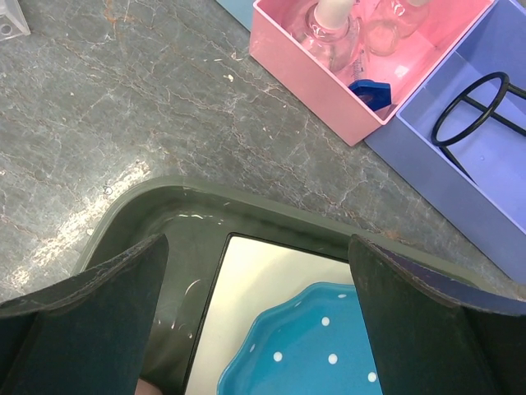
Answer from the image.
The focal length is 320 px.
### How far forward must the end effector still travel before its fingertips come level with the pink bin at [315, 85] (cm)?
Roughly 18.8 centimeters

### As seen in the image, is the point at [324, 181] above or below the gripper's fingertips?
Above

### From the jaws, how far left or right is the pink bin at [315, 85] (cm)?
5.2 centimeters to the right

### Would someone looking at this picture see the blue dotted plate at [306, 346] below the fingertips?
Yes

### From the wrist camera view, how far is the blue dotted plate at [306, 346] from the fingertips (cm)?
Roughly 14.5 centimeters

